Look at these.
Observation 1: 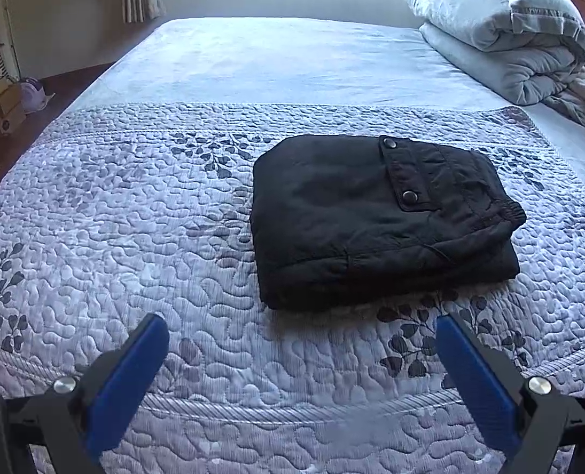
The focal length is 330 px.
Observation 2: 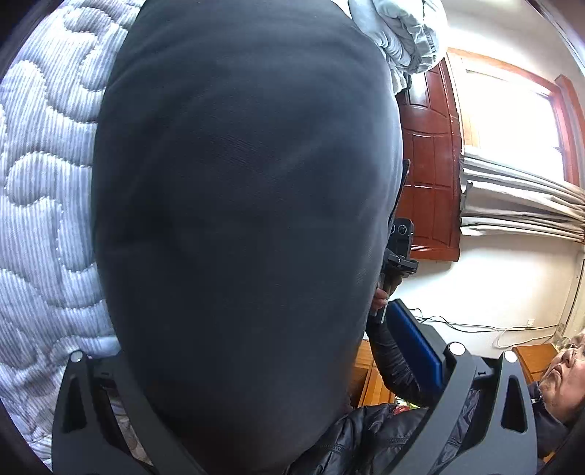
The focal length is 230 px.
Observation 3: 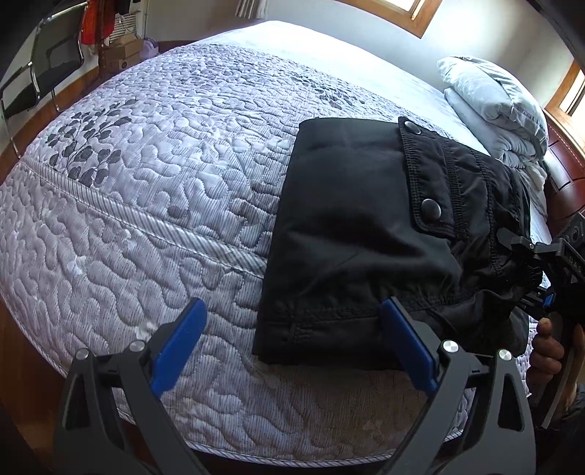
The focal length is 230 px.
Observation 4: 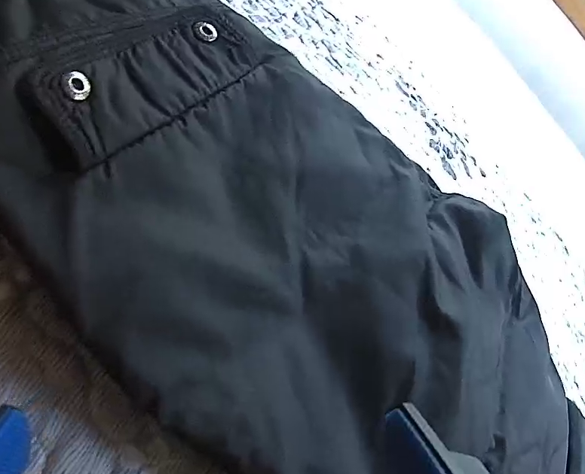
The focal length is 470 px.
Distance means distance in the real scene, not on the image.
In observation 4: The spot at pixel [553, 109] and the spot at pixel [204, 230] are 215 centimeters apart.
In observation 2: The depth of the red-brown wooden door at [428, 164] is 116 centimeters.
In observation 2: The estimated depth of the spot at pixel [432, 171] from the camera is 117 centimeters.
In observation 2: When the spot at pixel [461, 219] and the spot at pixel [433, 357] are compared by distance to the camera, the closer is the spot at pixel [433, 357].
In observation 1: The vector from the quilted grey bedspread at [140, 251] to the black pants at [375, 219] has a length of 28 centimeters.
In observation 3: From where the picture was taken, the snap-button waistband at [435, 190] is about 16 centimeters away.
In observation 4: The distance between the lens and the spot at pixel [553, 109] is 182 centimeters.
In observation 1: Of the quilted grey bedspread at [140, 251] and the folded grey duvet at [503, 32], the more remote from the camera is the folded grey duvet.
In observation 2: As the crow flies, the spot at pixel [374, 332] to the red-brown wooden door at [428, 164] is 120 centimeters.
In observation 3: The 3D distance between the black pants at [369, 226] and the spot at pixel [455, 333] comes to 10 centimeters.
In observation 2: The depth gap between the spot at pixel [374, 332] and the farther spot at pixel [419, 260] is 92 centimeters.
